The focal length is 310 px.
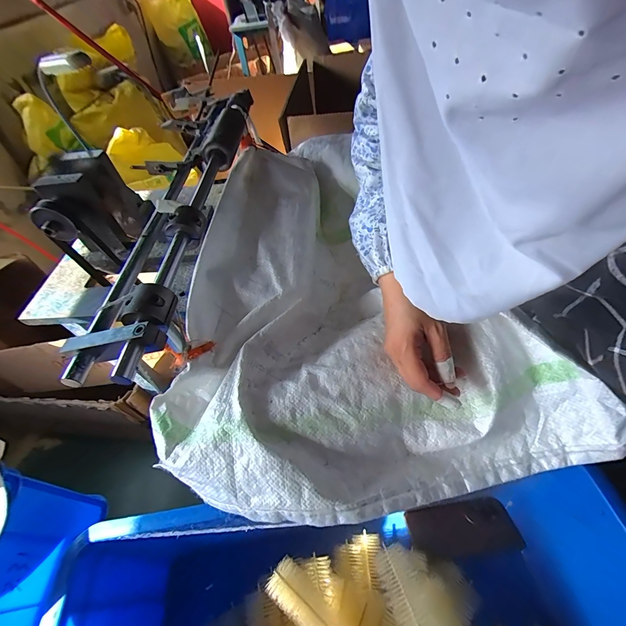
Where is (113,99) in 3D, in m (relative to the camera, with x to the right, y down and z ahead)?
(-0.816, -0.875, 1.279)

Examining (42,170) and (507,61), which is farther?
(42,170)

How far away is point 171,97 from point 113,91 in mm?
1002

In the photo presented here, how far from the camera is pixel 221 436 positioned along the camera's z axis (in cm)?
29.8

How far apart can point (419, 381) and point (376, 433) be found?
7.3cm

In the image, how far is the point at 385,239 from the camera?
319mm

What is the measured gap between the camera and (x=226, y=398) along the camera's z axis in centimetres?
32.1

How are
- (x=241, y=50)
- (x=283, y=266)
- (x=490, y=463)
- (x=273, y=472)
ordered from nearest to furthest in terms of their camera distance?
(x=273, y=472) → (x=490, y=463) → (x=283, y=266) → (x=241, y=50)

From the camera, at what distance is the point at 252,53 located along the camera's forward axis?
1.791 meters

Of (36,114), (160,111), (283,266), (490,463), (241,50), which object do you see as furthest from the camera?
(241,50)

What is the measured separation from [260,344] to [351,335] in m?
0.108

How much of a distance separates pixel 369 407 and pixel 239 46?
220.9 cm

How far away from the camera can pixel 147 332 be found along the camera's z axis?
253mm

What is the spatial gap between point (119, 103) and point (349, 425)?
5.270 feet

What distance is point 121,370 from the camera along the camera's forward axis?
9.56 inches

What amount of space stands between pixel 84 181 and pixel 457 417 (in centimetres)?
54.1

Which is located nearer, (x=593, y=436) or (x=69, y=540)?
(x=593, y=436)

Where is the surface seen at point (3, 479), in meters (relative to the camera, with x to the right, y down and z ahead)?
(-0.381, 0.204, 0.384)

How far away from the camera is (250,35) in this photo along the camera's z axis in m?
1.762

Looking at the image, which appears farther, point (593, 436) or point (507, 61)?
point (593, 436)

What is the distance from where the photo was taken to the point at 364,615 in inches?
16.36

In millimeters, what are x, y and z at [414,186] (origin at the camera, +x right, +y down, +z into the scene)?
(53, -66, 164)

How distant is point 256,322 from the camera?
37.4 centimetres
